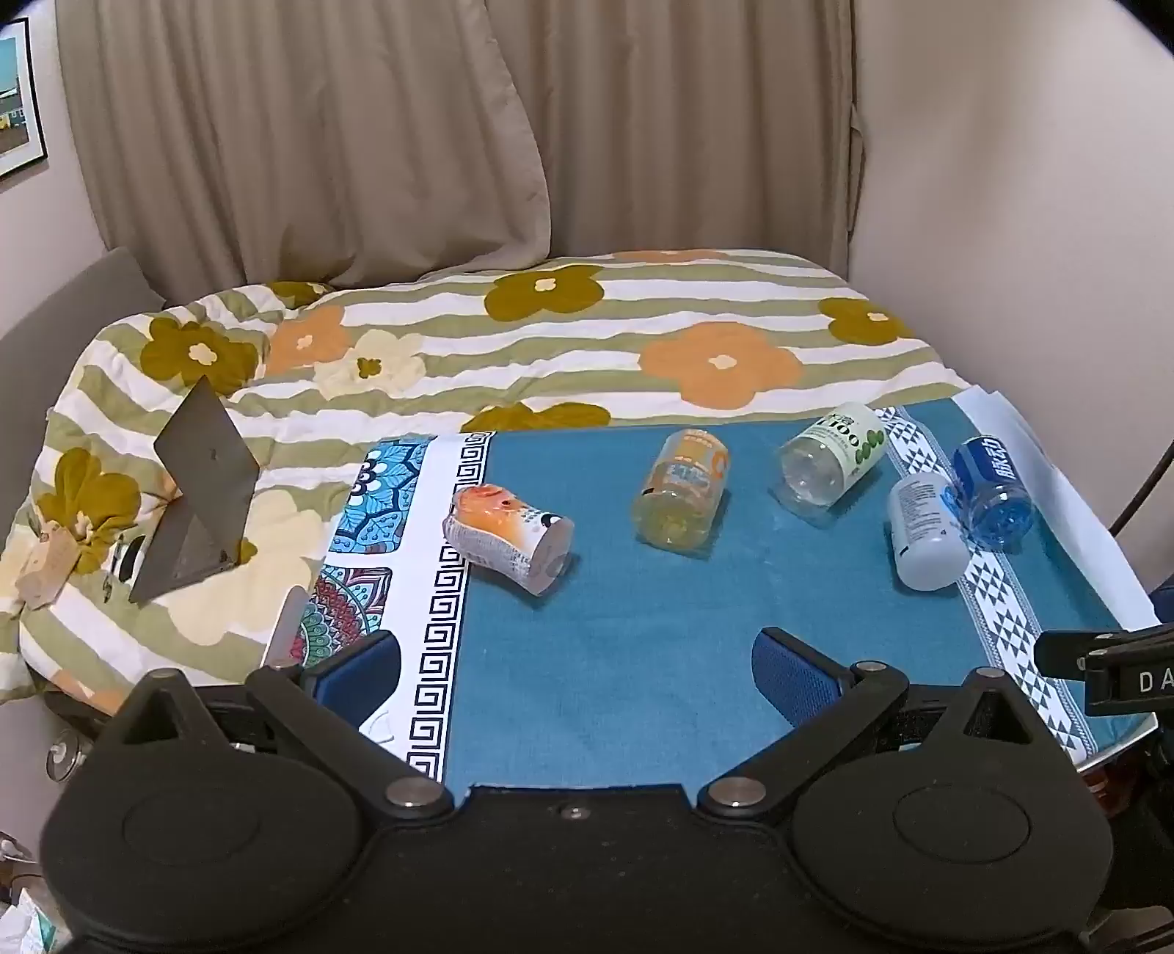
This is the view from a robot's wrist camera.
How far back from the lens is the green label? [centimeters]
Not visible? Then just say "None". -> roughly 39.3 centimetres
At which pixel can you see the blue tablecloth, and how far away, in centimeters? Not visible? Then just say "None". -> (624, 624), 37.6 centimetres
Point to a grey tablet stand, then give the depth in centimeters. Not visible? Then just say "None". -> (195, 492), 61.5 centimetres
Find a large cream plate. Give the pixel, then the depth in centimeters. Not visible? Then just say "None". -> None
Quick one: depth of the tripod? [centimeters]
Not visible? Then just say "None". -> None
